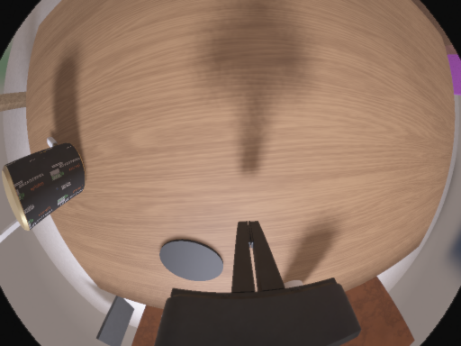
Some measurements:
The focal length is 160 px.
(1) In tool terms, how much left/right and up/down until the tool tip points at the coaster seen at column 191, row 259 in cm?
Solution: 7cm left and 8cm down
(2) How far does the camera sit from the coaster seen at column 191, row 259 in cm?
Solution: 18cm
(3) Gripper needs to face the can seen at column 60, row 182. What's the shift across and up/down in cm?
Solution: 20cm left and 4cm up
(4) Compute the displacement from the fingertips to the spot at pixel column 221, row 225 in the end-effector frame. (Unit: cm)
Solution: 3cm left, 3cm down and 3cm forward
